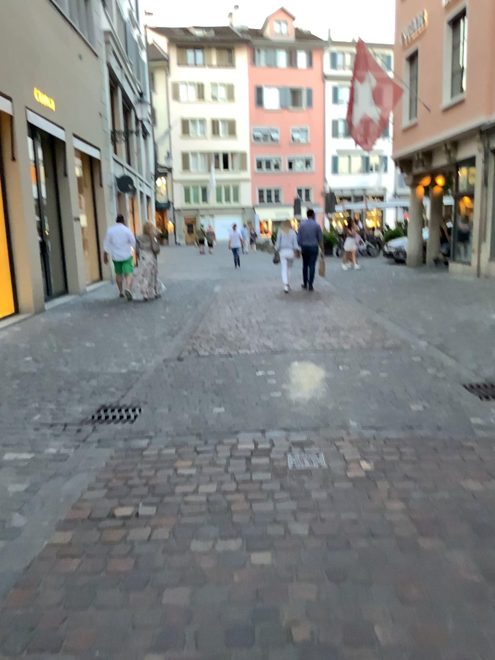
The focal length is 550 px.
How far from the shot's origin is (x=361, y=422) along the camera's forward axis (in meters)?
3.76

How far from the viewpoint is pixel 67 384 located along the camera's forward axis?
4.96m

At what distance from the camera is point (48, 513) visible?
8.89 ft

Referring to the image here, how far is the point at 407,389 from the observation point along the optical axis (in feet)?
14.5

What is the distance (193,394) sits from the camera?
4547 millimetres

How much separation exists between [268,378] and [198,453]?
158cm

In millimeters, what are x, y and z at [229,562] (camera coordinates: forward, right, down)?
(2191, -68, 957)

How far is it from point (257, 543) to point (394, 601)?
613 millimetres

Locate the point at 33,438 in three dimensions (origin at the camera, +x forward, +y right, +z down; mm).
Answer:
(3744, -1455, 790)

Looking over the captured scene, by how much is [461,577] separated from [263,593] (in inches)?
29.4

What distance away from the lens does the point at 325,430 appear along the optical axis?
365 centimetres

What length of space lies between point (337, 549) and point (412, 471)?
2.93 feet

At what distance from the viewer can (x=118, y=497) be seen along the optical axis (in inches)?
111

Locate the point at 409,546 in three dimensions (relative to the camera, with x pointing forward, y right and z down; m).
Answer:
(2.25, 0.67, 0.92)

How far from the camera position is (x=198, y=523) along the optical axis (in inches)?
98.5

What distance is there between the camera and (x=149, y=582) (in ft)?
6.84

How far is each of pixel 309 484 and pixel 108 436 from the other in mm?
1564
